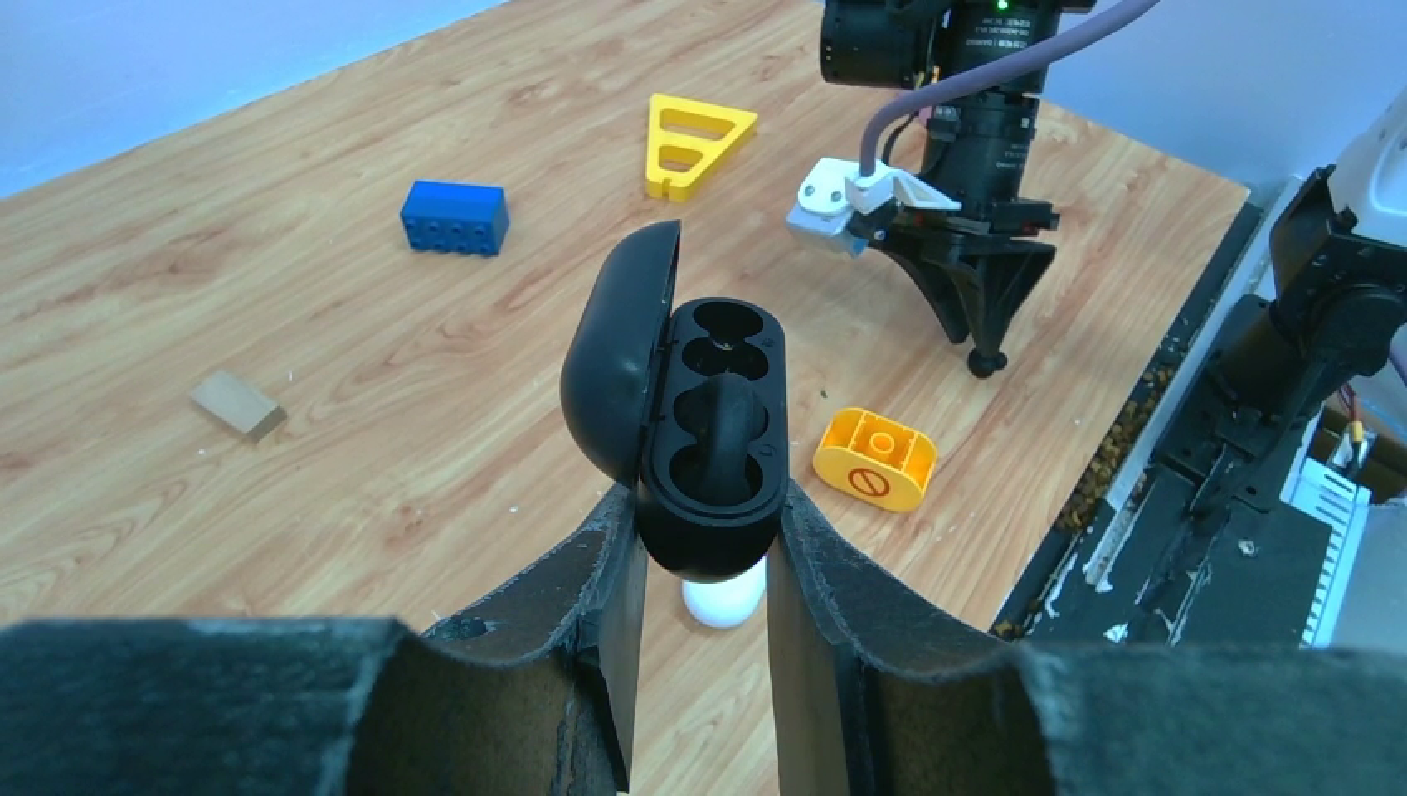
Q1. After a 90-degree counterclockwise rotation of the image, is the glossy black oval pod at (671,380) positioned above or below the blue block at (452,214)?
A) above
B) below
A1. A

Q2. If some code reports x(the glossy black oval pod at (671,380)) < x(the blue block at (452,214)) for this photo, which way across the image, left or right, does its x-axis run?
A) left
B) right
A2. A

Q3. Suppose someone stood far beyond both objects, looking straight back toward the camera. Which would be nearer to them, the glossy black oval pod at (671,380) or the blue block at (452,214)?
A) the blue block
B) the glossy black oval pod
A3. A

